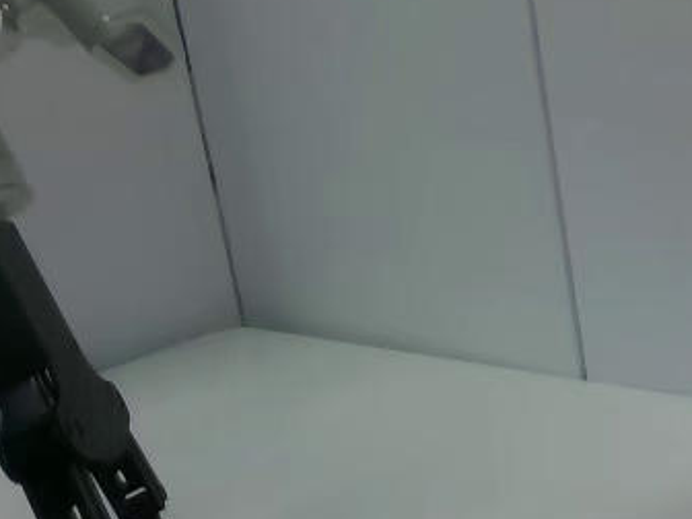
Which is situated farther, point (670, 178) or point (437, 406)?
point (437, 406)

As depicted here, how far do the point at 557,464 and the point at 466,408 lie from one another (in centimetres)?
11.9

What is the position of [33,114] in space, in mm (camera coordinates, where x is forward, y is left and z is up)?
(979, 243, 113)

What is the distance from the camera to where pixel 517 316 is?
76.4cm

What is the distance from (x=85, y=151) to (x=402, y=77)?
32.2 cm

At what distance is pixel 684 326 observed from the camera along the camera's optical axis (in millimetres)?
654

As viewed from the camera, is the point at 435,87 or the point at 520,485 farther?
the point at 435,87

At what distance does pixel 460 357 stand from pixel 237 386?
16.5cm

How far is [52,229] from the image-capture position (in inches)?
39.02

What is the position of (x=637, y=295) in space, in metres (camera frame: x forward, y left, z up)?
(0.675, -0.157, -0.020)

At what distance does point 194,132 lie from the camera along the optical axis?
41.47 inches

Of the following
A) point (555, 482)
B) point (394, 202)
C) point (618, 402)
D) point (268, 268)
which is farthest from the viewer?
point (268, 268)

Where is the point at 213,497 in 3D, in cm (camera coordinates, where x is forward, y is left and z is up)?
(66.5, 7.2, -12.8)

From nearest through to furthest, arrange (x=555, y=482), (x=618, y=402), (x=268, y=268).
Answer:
(x=555, y=482), (x=618, y=402), (x=268, y=268)

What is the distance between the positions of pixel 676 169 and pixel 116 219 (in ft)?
1.73

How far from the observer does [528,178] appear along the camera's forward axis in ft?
2.37

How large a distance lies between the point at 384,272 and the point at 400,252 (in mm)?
29

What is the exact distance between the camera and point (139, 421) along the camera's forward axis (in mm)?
844

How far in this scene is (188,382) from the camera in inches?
36.42

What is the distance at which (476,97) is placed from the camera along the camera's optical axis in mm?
741

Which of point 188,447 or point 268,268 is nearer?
point 188,447

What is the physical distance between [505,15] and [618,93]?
9.1 cm

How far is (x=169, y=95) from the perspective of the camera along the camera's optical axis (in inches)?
40.92
